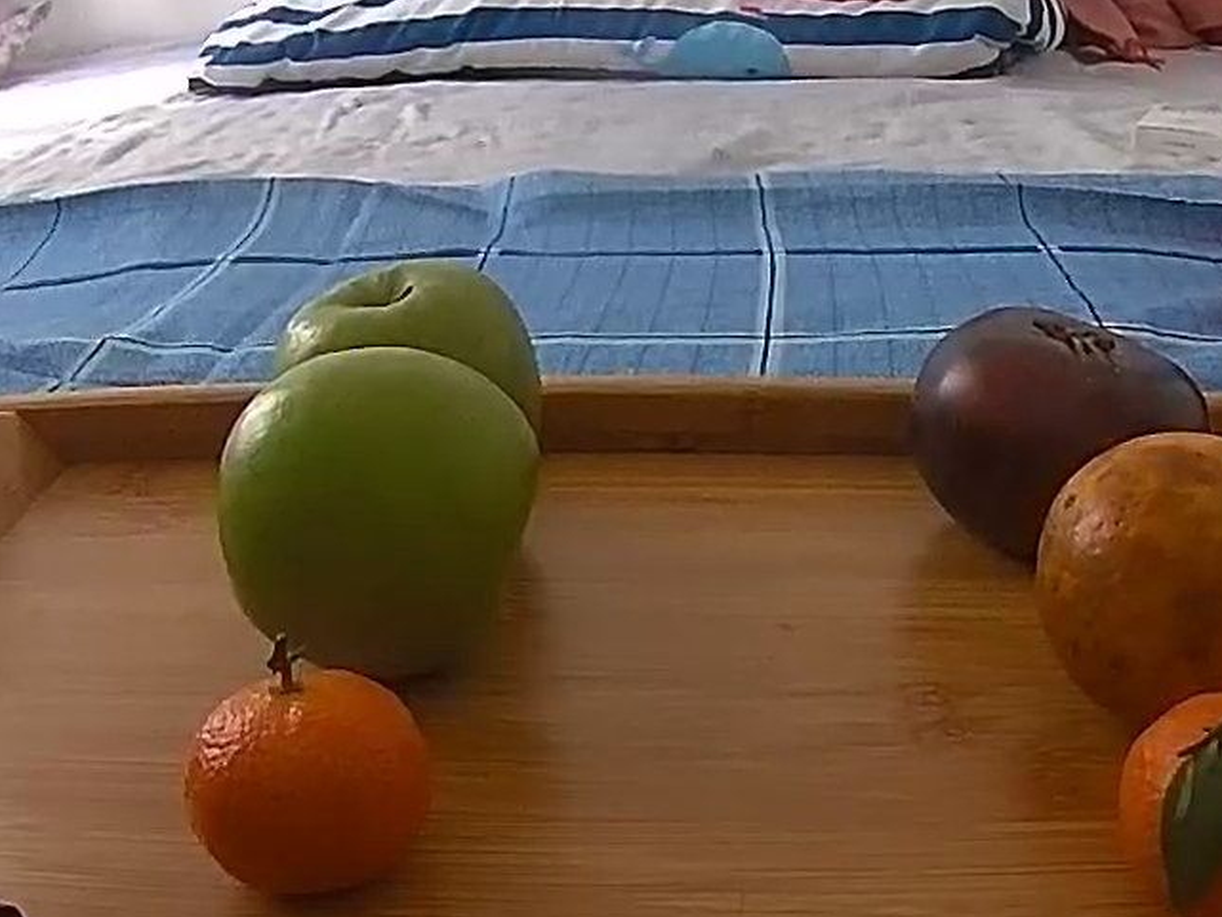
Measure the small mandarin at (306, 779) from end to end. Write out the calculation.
Physical span ≈ 3.4 cm
Opposite edges: (306, 664), (306, 896)
Span in the image = 896 - 664 = 232 px
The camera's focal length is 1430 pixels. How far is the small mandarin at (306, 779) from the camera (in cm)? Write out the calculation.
Distance from the camera = focal length · physical span / span in the image = 1430 · 3.4 / 232 = 21.0 cm
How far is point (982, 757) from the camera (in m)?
0.240
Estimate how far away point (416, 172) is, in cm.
74.0
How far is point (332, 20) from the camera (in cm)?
105.8
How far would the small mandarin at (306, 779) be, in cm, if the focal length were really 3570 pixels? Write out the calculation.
Distance from the camera = focal length · physical span / span in the image = 3570 · 3.4 / 232 = 52.3 cm
